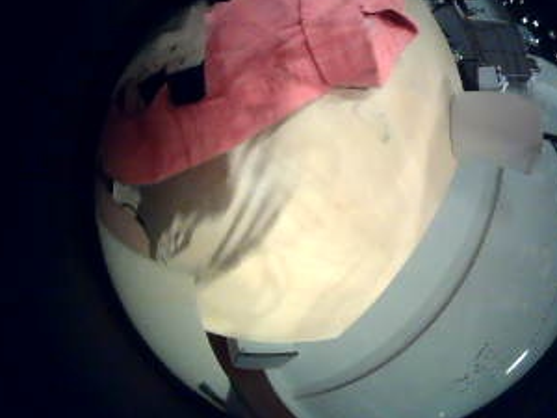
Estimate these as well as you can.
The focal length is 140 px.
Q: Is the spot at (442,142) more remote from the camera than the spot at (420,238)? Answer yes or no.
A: no
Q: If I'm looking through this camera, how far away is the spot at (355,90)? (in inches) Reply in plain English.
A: It's 3.2 inches away.
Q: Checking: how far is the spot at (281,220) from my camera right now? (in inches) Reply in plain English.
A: Around 4.8 inches.
